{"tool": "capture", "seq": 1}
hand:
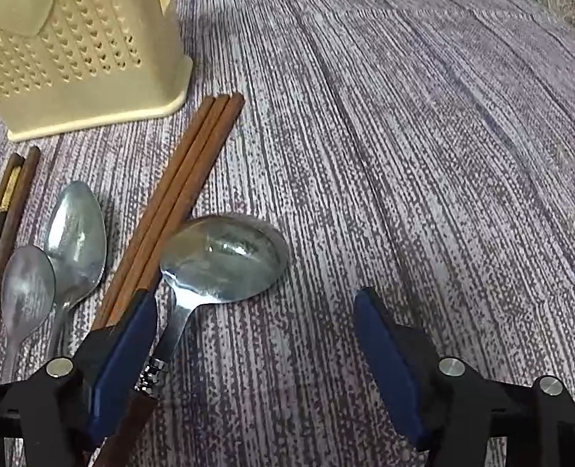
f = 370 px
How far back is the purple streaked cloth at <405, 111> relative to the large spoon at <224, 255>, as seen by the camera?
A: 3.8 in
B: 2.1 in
B
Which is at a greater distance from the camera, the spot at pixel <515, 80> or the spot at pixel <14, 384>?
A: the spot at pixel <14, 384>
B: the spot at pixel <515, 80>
B
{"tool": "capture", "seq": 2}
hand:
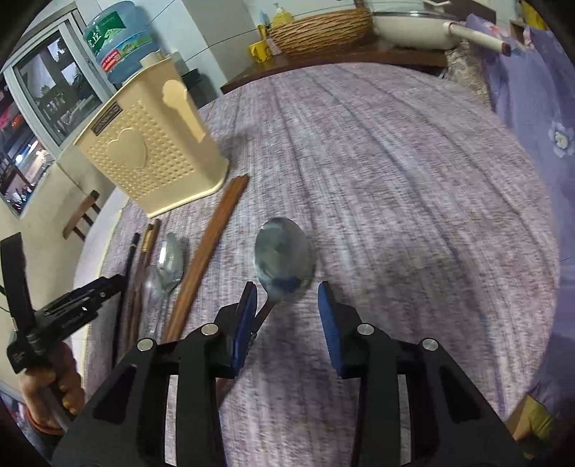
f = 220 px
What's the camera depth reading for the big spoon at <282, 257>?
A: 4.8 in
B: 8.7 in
A
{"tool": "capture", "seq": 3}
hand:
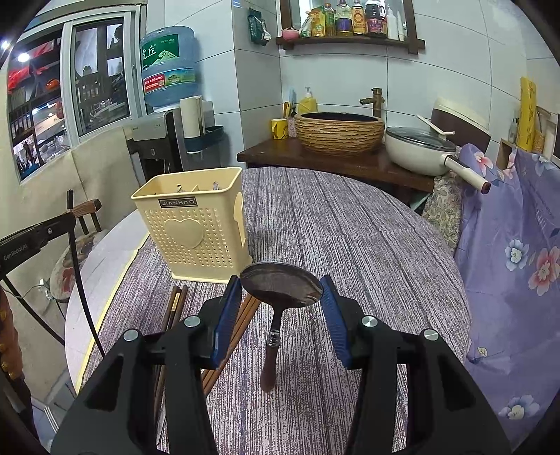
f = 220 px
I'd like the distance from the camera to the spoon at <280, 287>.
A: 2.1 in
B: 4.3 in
B
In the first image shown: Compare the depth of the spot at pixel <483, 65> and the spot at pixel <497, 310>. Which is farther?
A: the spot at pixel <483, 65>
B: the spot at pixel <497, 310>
A
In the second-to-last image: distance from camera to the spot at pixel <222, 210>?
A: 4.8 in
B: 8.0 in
B
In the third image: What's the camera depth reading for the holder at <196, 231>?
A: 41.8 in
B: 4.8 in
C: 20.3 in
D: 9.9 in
D
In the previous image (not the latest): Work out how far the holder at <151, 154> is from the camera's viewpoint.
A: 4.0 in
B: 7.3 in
B
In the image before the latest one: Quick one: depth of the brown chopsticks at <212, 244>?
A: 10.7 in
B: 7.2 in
B
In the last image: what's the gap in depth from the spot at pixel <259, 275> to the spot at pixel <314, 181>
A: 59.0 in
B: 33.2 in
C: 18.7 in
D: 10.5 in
C
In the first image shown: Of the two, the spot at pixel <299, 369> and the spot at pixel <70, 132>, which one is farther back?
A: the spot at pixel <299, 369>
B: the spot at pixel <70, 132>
B
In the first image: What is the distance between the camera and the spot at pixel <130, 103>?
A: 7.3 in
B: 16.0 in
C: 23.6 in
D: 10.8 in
A
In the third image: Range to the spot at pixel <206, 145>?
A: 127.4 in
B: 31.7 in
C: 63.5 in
B
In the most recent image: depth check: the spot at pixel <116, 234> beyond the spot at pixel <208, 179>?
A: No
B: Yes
B
